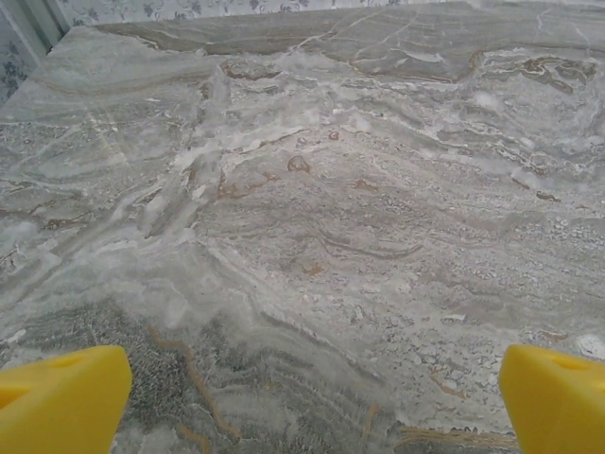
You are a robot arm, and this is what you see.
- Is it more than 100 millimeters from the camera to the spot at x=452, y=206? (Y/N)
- Y
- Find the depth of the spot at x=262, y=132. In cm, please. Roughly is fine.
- 25 centimeters, roughly.
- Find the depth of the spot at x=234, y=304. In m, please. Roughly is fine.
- Its depth is about 0.17 meters.
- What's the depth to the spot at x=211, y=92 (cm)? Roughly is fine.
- It's about 28 centimeters away.
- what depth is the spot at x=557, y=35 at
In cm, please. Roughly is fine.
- It's roughly 30 centimeters from the lens.
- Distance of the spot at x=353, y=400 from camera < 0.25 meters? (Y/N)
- Y
